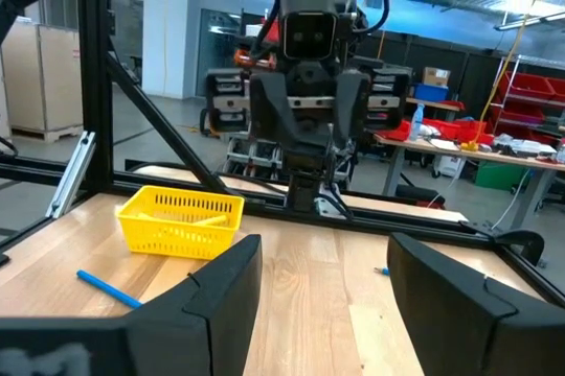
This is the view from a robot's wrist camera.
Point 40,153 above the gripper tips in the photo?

Yes.

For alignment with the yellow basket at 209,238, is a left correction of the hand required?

Yes

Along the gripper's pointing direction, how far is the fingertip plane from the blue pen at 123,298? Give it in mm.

Estimated 192 millimetres.

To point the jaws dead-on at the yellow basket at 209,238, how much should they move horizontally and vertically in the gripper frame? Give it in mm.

It's 118 millimetres left and 159 millimetres down.

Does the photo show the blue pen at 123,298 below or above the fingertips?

The blue pen at 123,298 appears below the fingertips in the photo.

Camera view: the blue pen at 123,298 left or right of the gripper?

Easy: left.

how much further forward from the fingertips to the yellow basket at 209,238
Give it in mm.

It's 290 millimetres.

